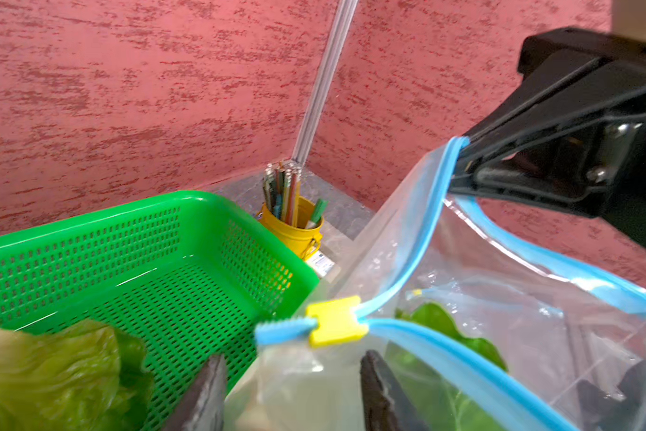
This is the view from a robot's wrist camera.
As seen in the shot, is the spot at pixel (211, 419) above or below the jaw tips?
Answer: below
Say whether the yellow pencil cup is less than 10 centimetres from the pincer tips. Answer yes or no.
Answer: no
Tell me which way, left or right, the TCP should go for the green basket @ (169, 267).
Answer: left
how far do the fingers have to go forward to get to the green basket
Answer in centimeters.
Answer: ~30.5 centimetres
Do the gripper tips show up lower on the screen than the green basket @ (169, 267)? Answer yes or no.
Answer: yes
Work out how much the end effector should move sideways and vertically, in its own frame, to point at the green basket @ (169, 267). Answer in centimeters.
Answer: 18.1 centimetres left and 22.0 centimetres down
